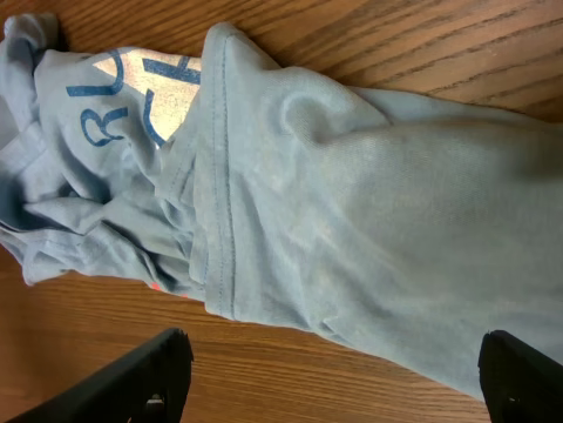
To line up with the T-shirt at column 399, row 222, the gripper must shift right.
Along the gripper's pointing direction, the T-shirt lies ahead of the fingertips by 0.09 m.
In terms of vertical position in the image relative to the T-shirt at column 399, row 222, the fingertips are further down.
